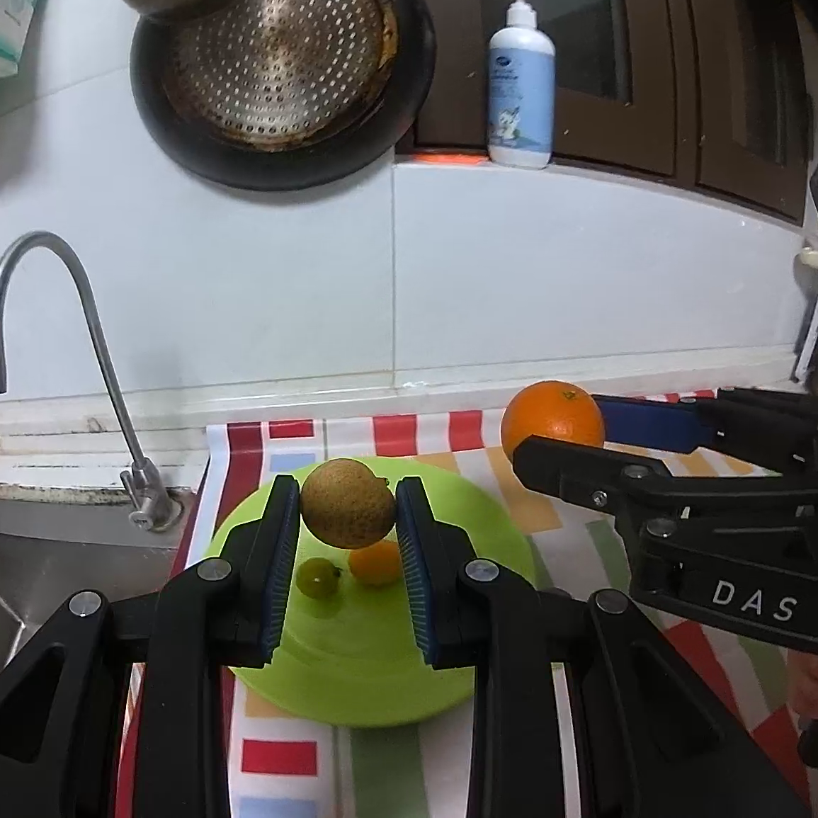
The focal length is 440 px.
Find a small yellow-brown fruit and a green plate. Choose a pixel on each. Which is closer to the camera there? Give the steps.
Small yellow-brown fruit: at (345, 503), depth: about 11.1 cm
Green plate: at (345, 663), depth: about 21.4 cm
Compare the depths: 11.1 < 21.4
Closer: small yellow-brown fruit
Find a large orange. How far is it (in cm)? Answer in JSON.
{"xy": [558, 410], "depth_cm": 13.7}
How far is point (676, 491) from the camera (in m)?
0.079
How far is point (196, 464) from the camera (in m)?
0.388
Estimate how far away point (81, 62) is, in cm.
23.5
